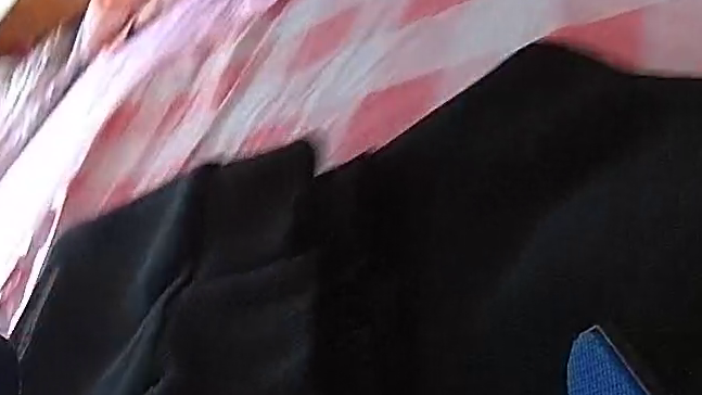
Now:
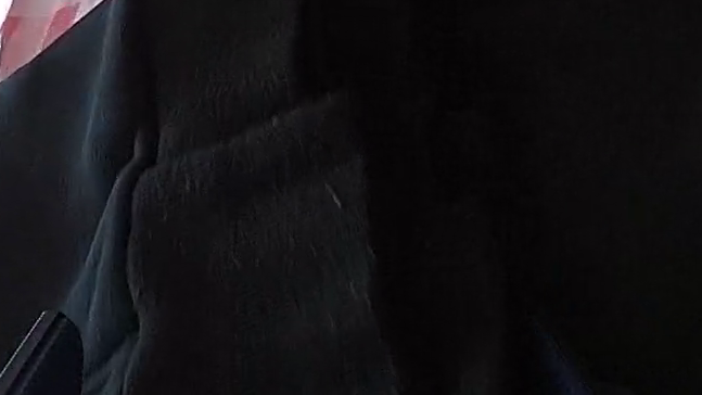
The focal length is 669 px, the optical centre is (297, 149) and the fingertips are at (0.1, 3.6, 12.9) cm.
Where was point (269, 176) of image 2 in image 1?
[260, 296]
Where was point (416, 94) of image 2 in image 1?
[358, 259]
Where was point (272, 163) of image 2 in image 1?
[263, 289]
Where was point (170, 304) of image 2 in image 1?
[185, 363]
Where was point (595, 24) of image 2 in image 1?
[469, 227]
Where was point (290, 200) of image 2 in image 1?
[270, 310]
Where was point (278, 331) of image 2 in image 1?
[251, 368]
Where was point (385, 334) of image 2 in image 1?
[310, 371]
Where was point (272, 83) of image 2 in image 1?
[273, 245]
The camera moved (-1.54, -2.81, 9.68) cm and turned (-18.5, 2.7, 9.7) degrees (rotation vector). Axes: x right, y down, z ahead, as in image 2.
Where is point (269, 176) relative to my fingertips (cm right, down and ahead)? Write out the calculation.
Same point in image 1: (260, 296)
Lens distortion: small
Without the rotation = (260, 296) rotated by (18.5, -2.7, -9.7) degrees = (236, 85)
Shift in y = 85 − 176 = -91 px
Pixels from centre = 85 − 149 = -64 px
Depth = (focal length × move down − pixels from centre × move ahead) ÷ shift = (669 × (-2.81) − (-64) × 9.68) ÷ (-91) = (-1879.89 − (-619.52)) ÷ (-91) = -1260.37 ÷ (-91) = 13.9 cm
Right of the camera = (x − centre x) × depth ÷ focal length = (269 − 297) × 13.9 ÷ 669 = -0.6 cm
Down from the camera = (y − centre y) × depth ÷ focal length = (176 − 149) × 13.9 ÷ 669 = 0.6 cm
From the fingertips = (right, down, depth) − fingertips = (-0.6, 0.6, 13.9) − (0.1, 3.6, 12.9) = (-0.7, -3.0, 1.0) cm
Between the fingers? no
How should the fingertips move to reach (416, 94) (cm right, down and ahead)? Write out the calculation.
Same point in image 1: (358, 259)
Lens distortion: small
Without the rotation = (358, 259) rotated by (18.5, -2.7, -9.7) degrees = (325, 33)
Shift in x = 325 − 416 = -91 px
Pixels from centre = 325 − 297 = 28 px
Depth = (focal length × move right − pixels from centre × move ahead) ÷ shift = (669 × (-1.54) − 28 × 9.68) ÷ (-91) = (-1030.26 − 271.04) ÷ (-91) = -1301.3 ÷ (-91) = 14.3 cm
Right of the camera = (x − centre x) × depth ÷ focal length = (416 − 297) × 14.3 ÷ 669 = 2.5 cm
Down from the camera = (y − centre y) × depth ÷ focal length = (94 − 149) × 14.3 ÷ 669 = -1.2 cm
From the fingertips = (right, down, depth) − fingertips = (2.5, -1.2, 14.3) − (0.1, 3.6, 12.9) = (2.4, -4.8, 1.4) cm
Between the fingers? no
